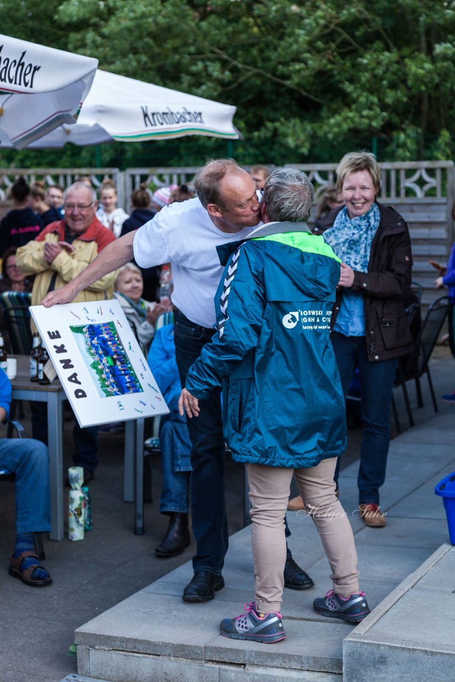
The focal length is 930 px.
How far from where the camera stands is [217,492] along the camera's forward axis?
3.91 metres

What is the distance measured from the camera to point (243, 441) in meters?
3.30

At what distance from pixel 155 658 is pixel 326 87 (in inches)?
579

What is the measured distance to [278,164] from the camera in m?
14.1

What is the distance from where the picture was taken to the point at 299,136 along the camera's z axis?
1461 centimetres

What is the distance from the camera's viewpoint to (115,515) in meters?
5.51

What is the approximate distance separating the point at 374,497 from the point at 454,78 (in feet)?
35.3

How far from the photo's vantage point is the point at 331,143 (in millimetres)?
14469

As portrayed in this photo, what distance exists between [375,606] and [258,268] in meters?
1.48

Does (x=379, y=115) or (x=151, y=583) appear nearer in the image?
(x=151, y=583)

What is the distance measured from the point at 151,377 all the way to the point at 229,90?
44.2 ft

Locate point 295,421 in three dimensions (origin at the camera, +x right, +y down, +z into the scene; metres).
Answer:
(0.24, 0.28, 3.30)

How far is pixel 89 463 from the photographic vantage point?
5.96 metres

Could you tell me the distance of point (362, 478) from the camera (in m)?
4.90

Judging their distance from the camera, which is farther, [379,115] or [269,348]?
[379,115]

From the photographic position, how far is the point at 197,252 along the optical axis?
376 cm

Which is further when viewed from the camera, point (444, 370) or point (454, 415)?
point (444, 370)

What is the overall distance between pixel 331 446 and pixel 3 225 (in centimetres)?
714

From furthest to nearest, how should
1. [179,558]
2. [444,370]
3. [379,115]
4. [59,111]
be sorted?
[379,115]
[444,370]
[59,111]
[179,558]

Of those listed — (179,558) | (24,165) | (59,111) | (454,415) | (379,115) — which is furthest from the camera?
(24,165)

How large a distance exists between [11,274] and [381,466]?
166 inches

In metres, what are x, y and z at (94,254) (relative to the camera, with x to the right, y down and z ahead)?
(-0.87, -0.57, 6.07)

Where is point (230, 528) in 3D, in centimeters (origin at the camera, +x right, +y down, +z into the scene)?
(2, 105, 519)
